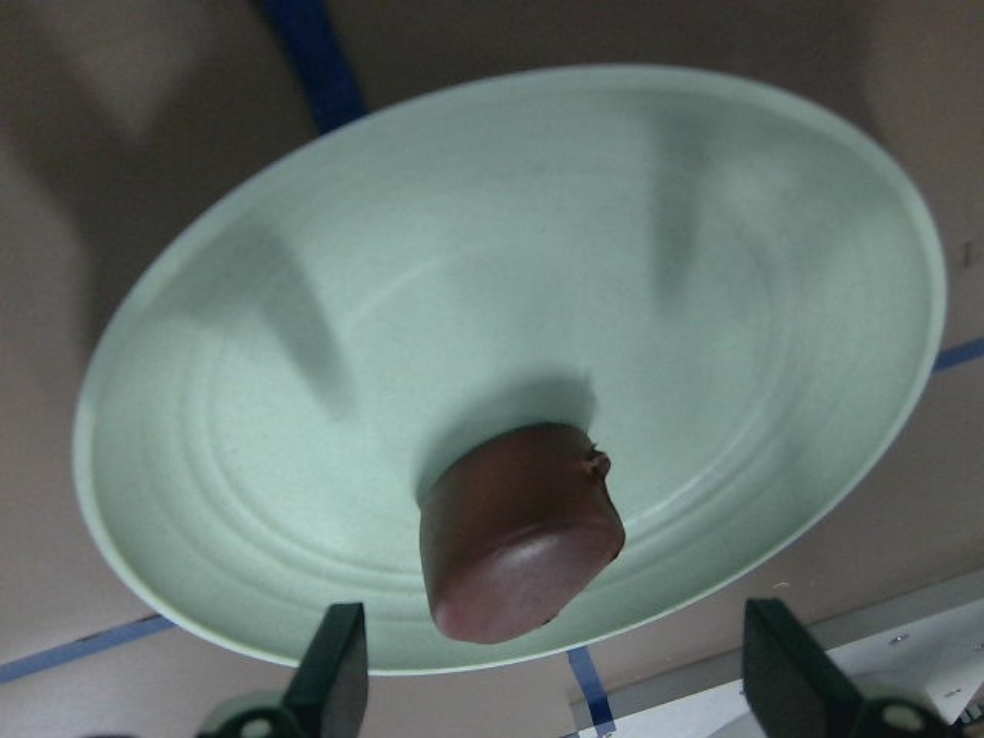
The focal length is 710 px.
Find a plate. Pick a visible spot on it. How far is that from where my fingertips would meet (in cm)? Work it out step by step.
Where the fingertips would meet: pixel (551, 626), depth: about 16.0 cm
Plate: pixel (671, 262), depth: about 16.2 cm
Forward = object depth - fingertip depth = 16.2 - 16.0 = 0.2 cm
Right of the fingertips: about 2.7 cm
Down from the fingertips: about -8.3 cm
Total distance = sqrt(forward^2 + right^2 + down^2) = sqrt(0.2^2 + 2.7^2 + (-8.3)^2) = 8.7 cm
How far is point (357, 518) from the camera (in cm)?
20.3
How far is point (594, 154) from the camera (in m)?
0.137
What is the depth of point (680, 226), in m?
0.155
